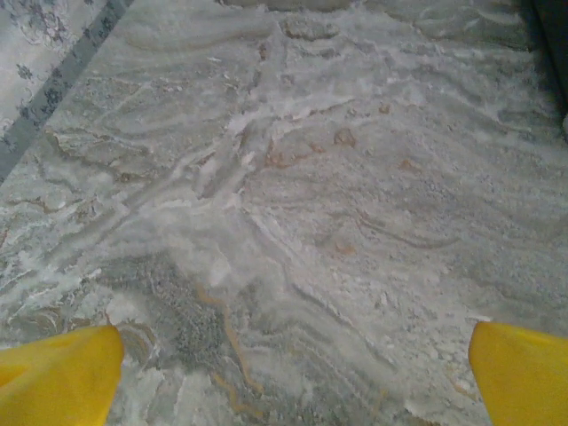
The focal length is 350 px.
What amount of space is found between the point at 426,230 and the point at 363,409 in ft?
0.289

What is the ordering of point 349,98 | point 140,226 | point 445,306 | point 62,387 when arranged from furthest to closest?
1. point 349,98
2. point 140,226
3. point 445,306
4. point 62,387

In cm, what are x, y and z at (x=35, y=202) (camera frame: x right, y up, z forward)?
(-16.9, 0.7, 23.0)

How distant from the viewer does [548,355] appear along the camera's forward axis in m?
0.069

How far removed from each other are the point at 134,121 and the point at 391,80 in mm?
186

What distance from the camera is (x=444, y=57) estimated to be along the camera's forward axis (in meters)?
0.236

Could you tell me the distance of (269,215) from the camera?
19.4cm

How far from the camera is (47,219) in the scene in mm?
220

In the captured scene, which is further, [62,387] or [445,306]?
[445,306]

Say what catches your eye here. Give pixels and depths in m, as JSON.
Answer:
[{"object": "table", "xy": [311, 177], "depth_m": 0.203}]

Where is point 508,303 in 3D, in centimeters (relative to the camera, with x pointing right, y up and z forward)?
(9.6, -3.9, 15.1)

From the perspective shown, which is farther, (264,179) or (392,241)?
(264,179)

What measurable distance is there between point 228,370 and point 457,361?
0.098m

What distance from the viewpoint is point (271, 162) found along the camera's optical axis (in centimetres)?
21.3

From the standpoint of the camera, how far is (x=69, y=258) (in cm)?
20.2

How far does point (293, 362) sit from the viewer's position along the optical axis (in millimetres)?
153

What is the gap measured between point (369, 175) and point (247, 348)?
11.2cm

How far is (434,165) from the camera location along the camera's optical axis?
193 mm
